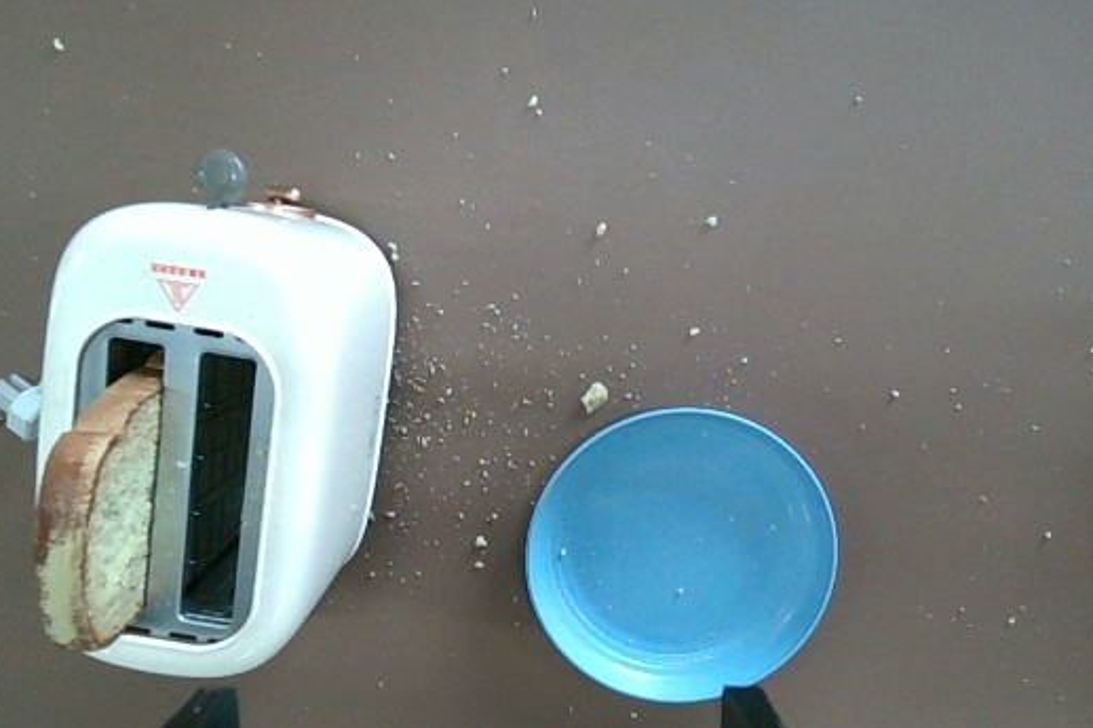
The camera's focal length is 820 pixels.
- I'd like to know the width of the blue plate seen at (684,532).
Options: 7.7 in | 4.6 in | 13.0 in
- 7.7 in
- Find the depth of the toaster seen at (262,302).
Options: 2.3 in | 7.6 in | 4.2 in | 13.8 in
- 13.8 in
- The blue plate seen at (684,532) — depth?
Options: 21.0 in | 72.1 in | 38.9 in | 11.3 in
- 21.0 in
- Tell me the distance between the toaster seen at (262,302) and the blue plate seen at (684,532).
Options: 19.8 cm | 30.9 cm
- 30.9 cm
